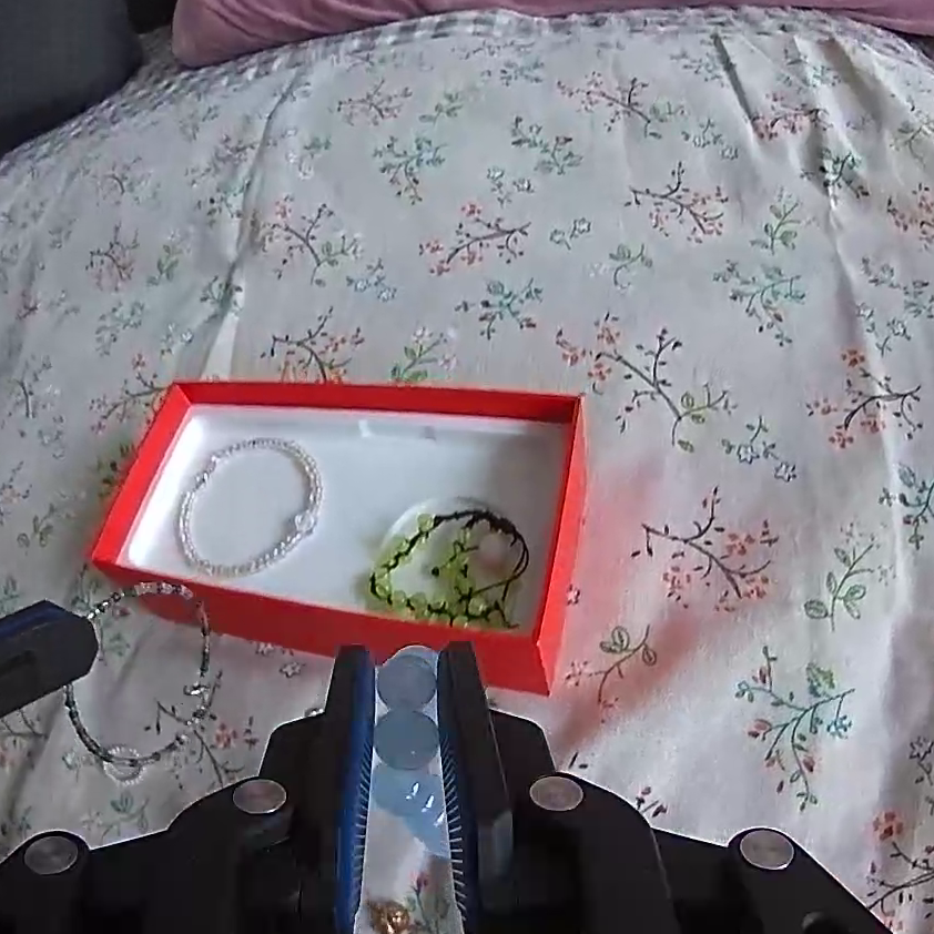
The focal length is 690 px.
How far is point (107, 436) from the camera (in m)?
0.36
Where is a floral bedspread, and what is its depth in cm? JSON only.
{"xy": [932, 588], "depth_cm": 20.7}
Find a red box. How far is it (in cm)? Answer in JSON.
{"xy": [513, 658], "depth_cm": 20.9}
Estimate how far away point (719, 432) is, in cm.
27.0
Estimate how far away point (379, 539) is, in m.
0.25
